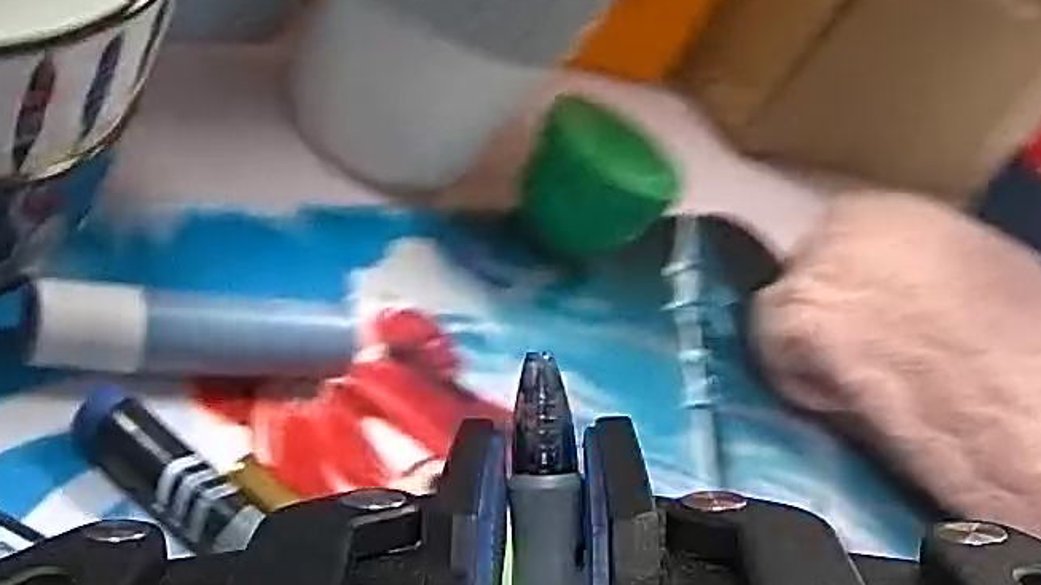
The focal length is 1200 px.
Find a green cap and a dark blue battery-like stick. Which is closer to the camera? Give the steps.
Green cap: pixel (597, 176), depth: about 34.9 cm
Dark blue battery-like stick: pixel (172, 469), depth: about 21.0 cm
Compare the depths: 21.0 < 34.9
Answer: dark blue battery-like stick
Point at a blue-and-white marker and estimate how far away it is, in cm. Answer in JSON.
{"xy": [188, 329], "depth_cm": 23.3}
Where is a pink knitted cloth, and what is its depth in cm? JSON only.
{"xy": [1000, 380], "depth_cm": 37.0}
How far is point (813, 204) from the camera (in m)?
0.524
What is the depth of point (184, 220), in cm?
28.5
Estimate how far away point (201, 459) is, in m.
0.215
